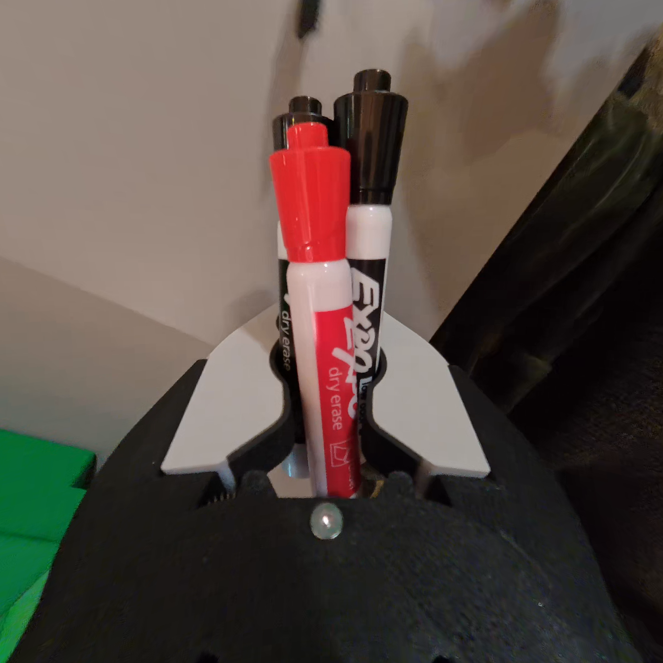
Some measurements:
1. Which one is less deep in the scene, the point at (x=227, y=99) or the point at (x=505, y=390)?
point at (x=227, y=99)
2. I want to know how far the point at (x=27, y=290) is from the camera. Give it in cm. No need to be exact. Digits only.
13
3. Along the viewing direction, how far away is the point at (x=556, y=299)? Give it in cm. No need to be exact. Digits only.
21
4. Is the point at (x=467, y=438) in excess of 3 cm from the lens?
yes
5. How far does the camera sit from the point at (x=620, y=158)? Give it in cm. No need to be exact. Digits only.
20
